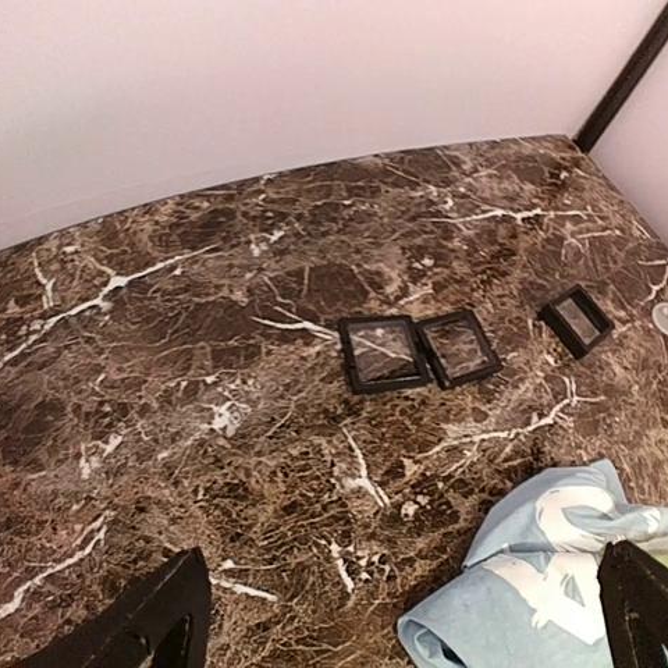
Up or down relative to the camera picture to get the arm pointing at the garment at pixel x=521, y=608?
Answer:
Down
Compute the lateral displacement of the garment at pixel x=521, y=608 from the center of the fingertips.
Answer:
Right: 9 cm
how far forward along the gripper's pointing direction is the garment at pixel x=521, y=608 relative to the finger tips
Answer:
12 cm
